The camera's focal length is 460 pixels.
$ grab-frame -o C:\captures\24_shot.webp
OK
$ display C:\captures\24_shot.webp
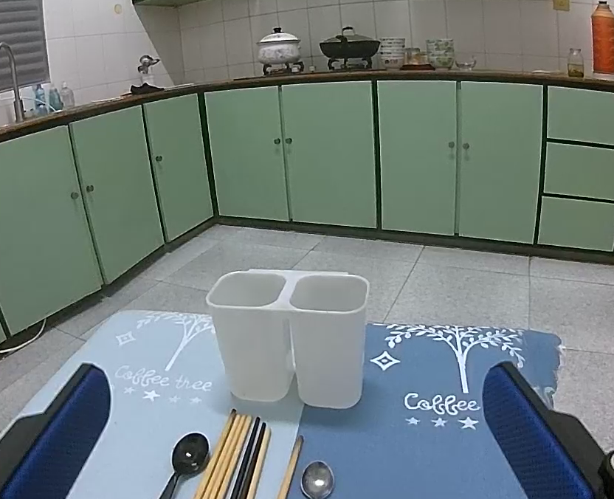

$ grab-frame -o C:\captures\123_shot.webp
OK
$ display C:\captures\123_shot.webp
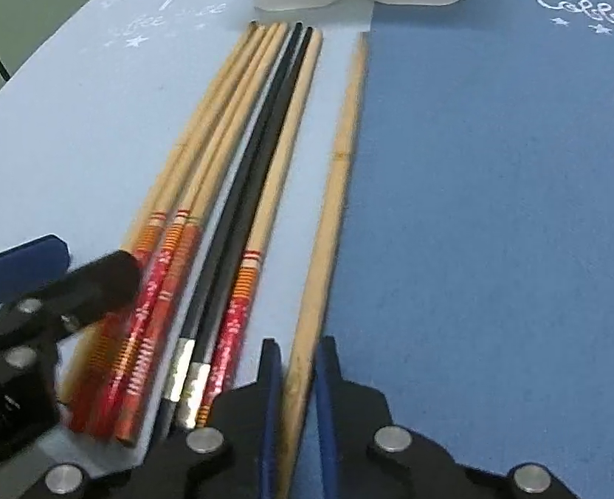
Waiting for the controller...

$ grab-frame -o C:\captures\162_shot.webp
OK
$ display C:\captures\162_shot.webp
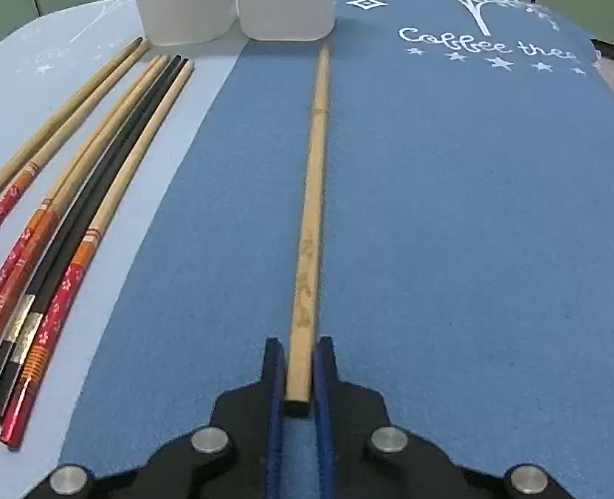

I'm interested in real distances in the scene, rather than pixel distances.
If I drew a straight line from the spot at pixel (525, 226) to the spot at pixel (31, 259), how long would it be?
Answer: 0.6 feet
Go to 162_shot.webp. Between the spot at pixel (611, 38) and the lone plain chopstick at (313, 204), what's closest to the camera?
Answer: the lone plain chopstick at (313, 204)
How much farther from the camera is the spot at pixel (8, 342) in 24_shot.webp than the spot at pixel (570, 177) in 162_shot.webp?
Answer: 4.0 feet
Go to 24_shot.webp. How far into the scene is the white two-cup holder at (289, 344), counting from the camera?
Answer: 1.4 feet
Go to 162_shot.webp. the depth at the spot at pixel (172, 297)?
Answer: 0.5 feet
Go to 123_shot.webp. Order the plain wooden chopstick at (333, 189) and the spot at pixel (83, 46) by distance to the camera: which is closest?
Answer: the plain wooden chopstick at (333, 189)
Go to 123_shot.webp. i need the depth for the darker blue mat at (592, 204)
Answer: 0.5 feet
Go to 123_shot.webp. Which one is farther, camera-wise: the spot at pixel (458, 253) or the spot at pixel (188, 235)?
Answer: the spot at pixel (188, 235)
